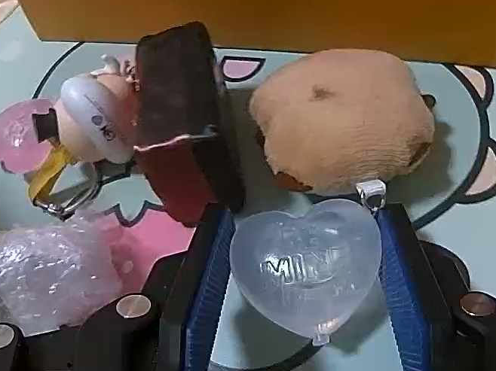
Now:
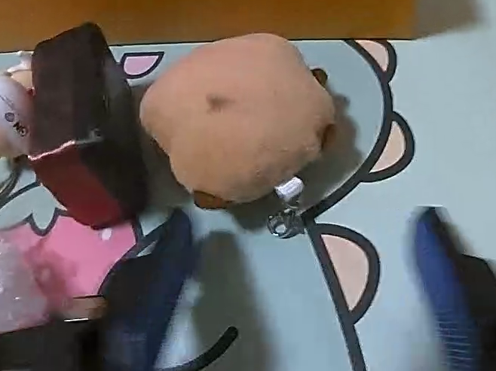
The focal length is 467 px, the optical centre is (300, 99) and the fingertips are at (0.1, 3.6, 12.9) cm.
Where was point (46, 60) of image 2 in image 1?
[152, 54]
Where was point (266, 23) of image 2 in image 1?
[368, 40]
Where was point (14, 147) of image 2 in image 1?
[98, 150]
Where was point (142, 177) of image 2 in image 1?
[238, 179]
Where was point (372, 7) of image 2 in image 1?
[474, 35]
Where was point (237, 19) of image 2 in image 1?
[337, 33]
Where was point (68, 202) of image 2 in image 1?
[166, 195]
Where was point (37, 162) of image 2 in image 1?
[145, 153]
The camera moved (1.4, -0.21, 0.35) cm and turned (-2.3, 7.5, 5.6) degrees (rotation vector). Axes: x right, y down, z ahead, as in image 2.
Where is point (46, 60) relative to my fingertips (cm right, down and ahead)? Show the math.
In image 1: (152, 54)
Lens distortion: too large to triangulate
Depth by eye ≈ 13.2 cm
Right of the camera ≈ -8.1 cm
Down from the camera ≈ -1.2 cm
From the fingertips = (right, down, depth) − fingertips = (-8.1, -1.2, 13.2) − (0.1, 3.6, 12.9) = (-8.2, -4.8, 0.3) cm
Between the fingers? no
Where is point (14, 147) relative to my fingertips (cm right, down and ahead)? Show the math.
In image 1: (98, 150)
Lens distortion: too large to triangulate
Depth by eye ≈ 13.9 cm
Right of the camera ≈ -9.9 cm
Down from the camera ≈ 1.6 cm
From the fingertips = (right, down, depth) − fingertips = (-9.9, 1.6, 13.9) − (0.1, 3.6, 12.9) = (-10.0, -2.0, 1.0) cm
Between the fingers? no
